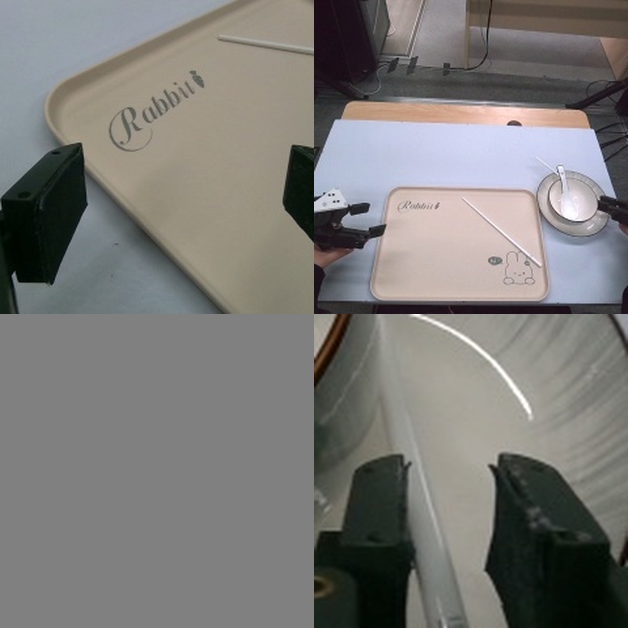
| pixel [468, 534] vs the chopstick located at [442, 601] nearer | the chopstick located at [442, 601] |
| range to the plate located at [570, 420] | 14 cm |
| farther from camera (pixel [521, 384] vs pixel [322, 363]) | pixel [521, 384] |
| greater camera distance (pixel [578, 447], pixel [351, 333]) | pixel [578, 447] |
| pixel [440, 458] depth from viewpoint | 15 cm |
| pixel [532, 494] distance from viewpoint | 9 cm |
